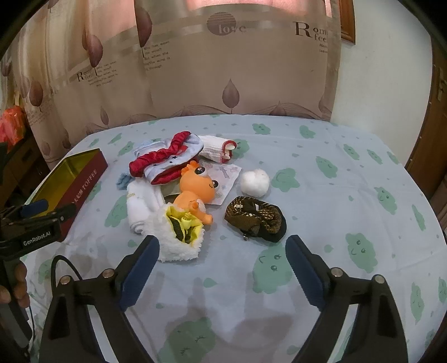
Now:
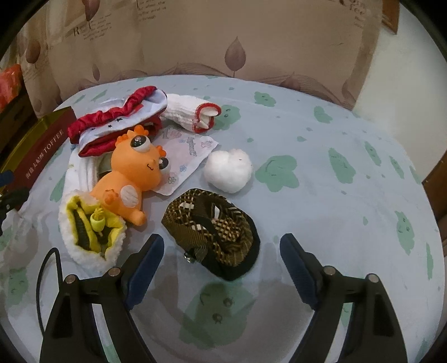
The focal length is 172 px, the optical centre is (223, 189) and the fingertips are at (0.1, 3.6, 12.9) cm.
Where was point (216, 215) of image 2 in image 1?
[257, 208]
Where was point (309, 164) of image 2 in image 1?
[305, 171]
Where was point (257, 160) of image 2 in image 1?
[270, 175]
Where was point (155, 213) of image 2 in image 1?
[215, 217]
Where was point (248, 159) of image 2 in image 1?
[266, 174]
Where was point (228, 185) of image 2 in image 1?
[258, 191]
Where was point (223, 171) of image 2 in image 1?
[254, 183]
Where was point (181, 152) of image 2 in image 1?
[219, 177]
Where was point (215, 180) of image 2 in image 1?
[250, 189]
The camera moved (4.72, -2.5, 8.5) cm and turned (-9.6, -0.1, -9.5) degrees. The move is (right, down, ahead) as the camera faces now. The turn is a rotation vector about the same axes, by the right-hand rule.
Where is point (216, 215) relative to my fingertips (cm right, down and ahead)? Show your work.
In image 1: (257, 208)
Lens distortion: small
With the camera's turn undone = (257, 208) rotated by (9.6, 0.1, 9.5) degrees = (256, 185)
Disparity in x = 256 - 216 = 40 px
Pixels from centre = 256 - 223 = 33 px
Depth = (focal length × move right - pixels from centre × move ahead) / disparity = (172 × 4.72 - 33 × 8.5) / 40 = (811.84 - 280.5) / 40 = 531.34 / 40 = 13.3 cm
Right of the camera = (x - centre x) × depth / focal length = (216 - 223) × 13.3 / 172 = -0.5 cm
Down from the camera = (y - centre y) × depth / focal length = (215 - 189) × 13.3 / 172 = 2.0 cm
Offset = (right, down, depth) - fingertips = (-0.5, 2.0, 13.3) - (0.1, 3.6, 12.9) = (-0.6, -1.6, 0.4) cm
Would the fingertips close on that exact spot? maybe
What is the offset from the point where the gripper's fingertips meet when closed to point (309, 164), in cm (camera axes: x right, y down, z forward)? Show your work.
In image 1: (305, 171)
Lens distortion: too large to triangulate
Depth ≈ 19.4 cm
Right of the camera ≈ 10.7 cm
Down from the camera ≈ -3.0 cm
Offset = (right, down, depth) - fingertips = (10.7, -3.0, 19.4) - (0.1, 3.6, 12.9) = (10.6, -6.6, 6.5) cm
Would the fingertips close on that exact spot? no
